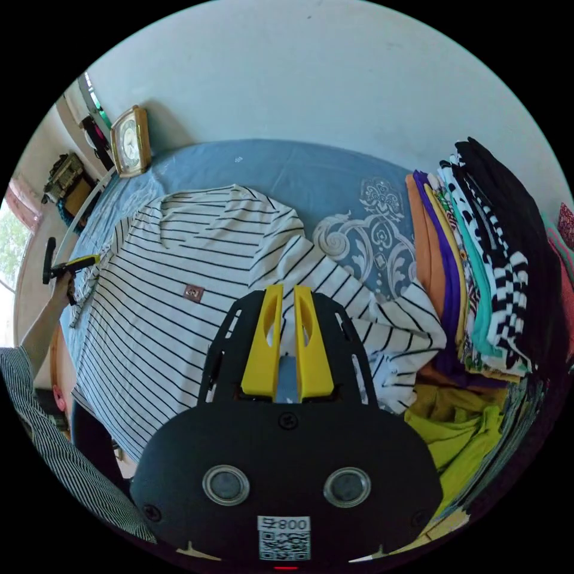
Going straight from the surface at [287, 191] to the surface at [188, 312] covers 41.0 centimetres.
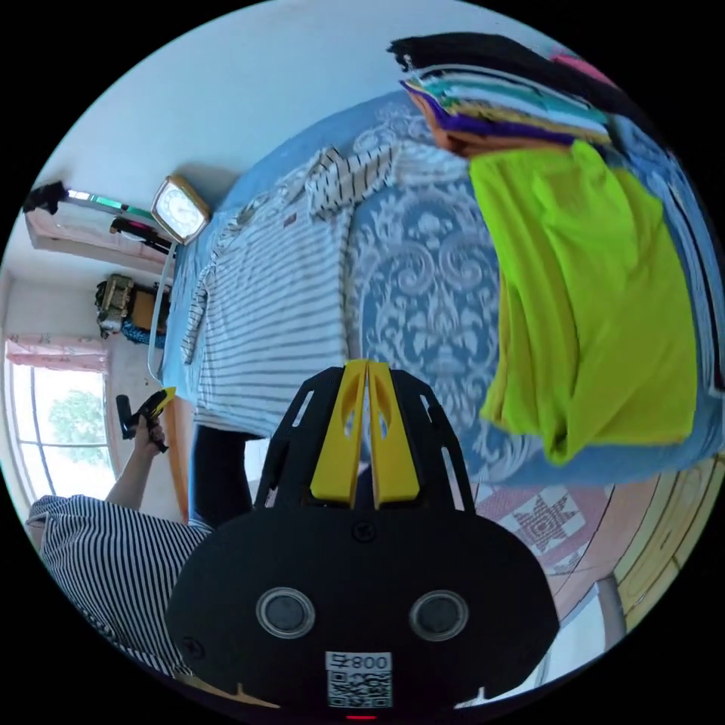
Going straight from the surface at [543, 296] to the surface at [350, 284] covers 33.4 centimetres.
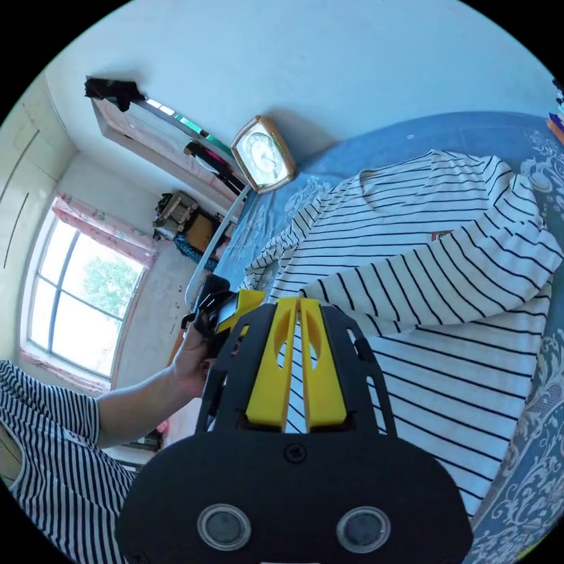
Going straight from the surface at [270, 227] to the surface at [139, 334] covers 400.4 centimetres.
